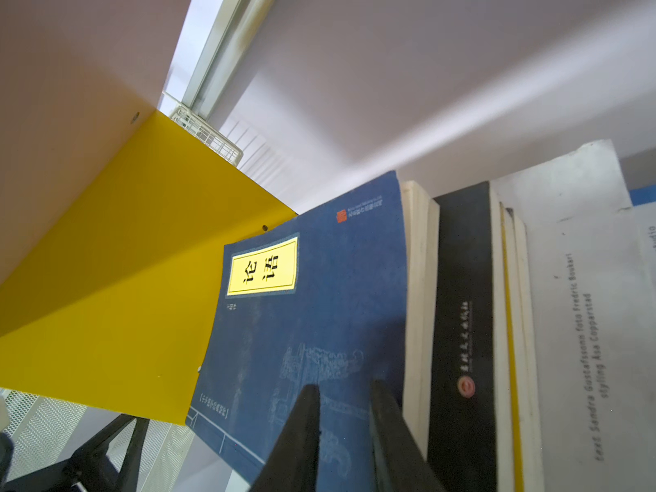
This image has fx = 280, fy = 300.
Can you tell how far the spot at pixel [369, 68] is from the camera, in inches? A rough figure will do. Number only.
10
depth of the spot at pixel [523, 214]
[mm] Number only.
146
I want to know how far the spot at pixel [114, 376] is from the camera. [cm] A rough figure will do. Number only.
19
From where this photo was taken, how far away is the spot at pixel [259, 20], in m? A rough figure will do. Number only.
0.23
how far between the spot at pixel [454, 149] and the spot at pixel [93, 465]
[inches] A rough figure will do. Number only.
18
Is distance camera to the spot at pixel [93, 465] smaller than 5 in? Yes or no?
no
